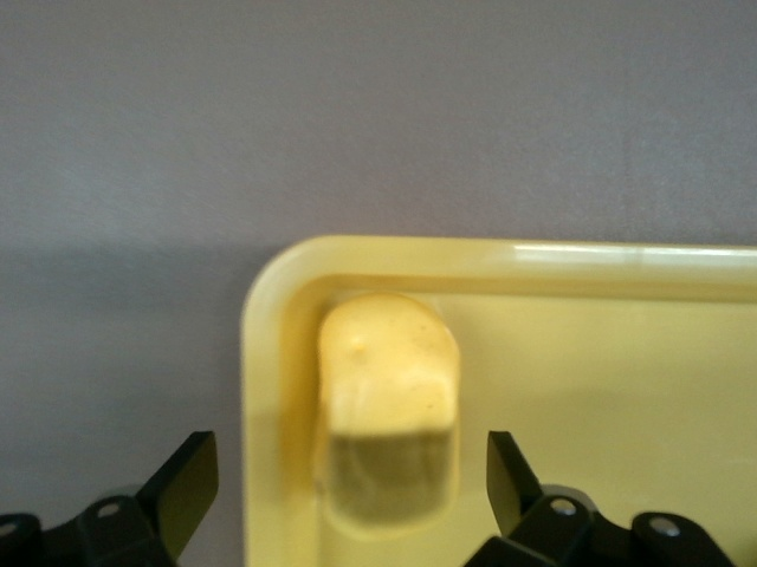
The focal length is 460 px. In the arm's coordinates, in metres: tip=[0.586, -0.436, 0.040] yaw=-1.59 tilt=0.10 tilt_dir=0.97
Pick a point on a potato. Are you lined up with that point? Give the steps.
Potato: at (388, 409)
Where the gripper would land: (357, 450)
Error right in the picture ≈ 0.013 m
Error up in the picture ≈ 0.016 m
Picture right, in the arm's axes = (cos(yaw), sin(yaw)) = (cos(-1.59), sin(-1.59)) = (-0.019, -1.000)
Picture up, in the arm's axes = (-sin(yaw), cos(yaw)) = (1.000, -0.019)
Move = error right * picture right + error up * picture up = 0.013 * (-0.019, -1.000) + 0.016 * (1.000, -0.019) = (0.016, -0.013) m
New position = tip + move = (0.586, -0.436) + (0.016, -0.013) = (0.602, -0.449) m
Length of the move = sqrt(0.016^2 + (-0.013)^2) = 0.021 m
Lined up (within 0.02 m)? 0.021 >= 0.02, so no
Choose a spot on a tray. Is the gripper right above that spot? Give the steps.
Tray: at (591, 402)
Where the gripper would land: (357, 450)
Error right in the picture ≈ 0.099 m
Error up in the picture ≈ 0.010 m
Picture right, in the arm's axes = (cos(yaw), sin(yaw)) = (cos(-1.59), sin(-1.59)) = (-0.019, -1.000)
Picture up, in the arm's axes = (-sin(yaw), cos(yaw)) = (1.000, -0.019)
Move = error right * picture right + error up * picture up = 0.099 * (-0.019, -1.000) + 0.010 * (1.000, -0.019) = (0.008, -0.099) m
New position = tip + move = (0.586, -0.436) + (0.008, -0.099) = (0.594, -0.535) m
Length of the move = sqrt(0.008^2 + (-0.099)^2) = 0.099 m
Lined up (within 0.02 m)? 0.099 >= 0.02, so no
